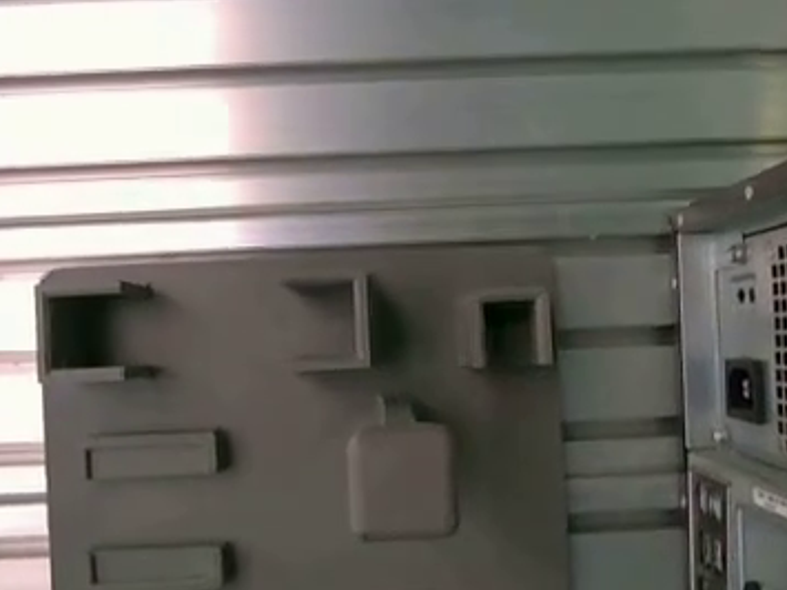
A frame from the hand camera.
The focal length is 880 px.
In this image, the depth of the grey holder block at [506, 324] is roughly 36 centimetres.
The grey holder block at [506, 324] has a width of 3 centimetres.
